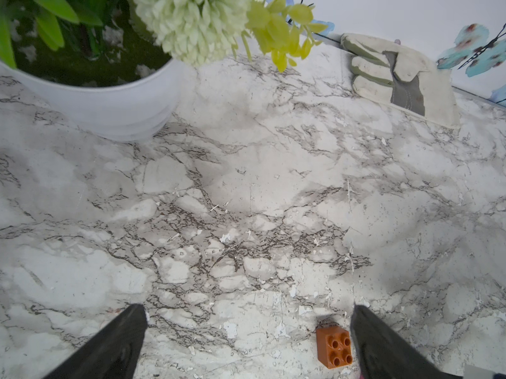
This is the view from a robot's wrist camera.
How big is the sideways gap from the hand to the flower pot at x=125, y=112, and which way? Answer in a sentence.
Seen from the wrist camera, the flower pot at x=125, y=112 is offset from the fingertips by 0.085 m to the left.
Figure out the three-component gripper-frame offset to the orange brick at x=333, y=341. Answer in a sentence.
To bring the fingertips to the orange brick at x=333, y=341, the gripper must move 0.100 m to the right, 0.160 m down and 0.081 m forward.
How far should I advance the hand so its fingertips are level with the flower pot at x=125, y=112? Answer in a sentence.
Ignoring sideways offset, the flower pot at x=125, y=112 is ahead of the fingertips along the gripper's pointing direction by 0.097 m.
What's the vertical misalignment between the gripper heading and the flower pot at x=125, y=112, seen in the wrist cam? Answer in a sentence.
In the wrist camera image, the vertical offset of the flower pot at x=125, y=112 from the gripper's pointing line is 0.068 m up.
